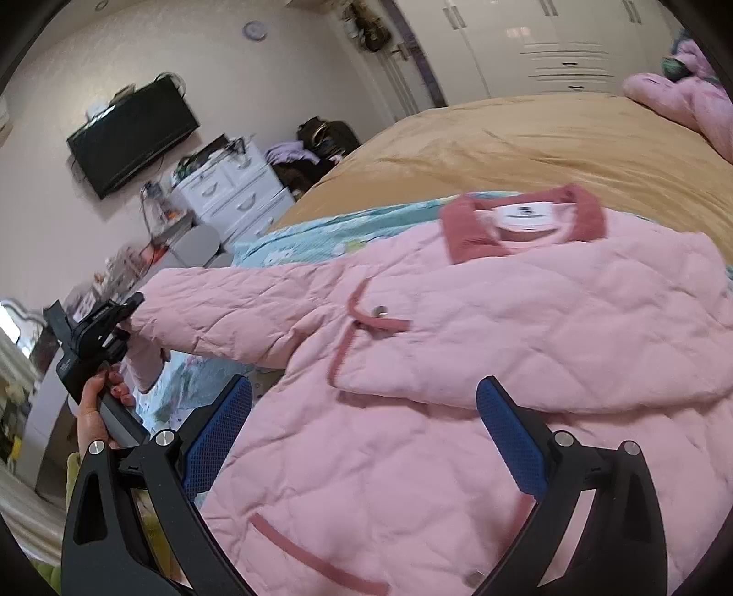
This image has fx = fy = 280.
- From where this photo was taken, how far away is the dark pink collar near (467, 231)? Use cm.
- About 34.3 cm.
- how far is the pink quilted jacket near (481, 349) from the spot at pixel (275, 257) in real life
Use cm.
- About 53.9 cm.
- What distance separates the tan bedspread near (527, 142) from the camera? Use cm.
- About 56.0 cm.
- How far is the spot at pixel (177, 175) from where the picture was taken? Use cm.
- About 126.8 cm.
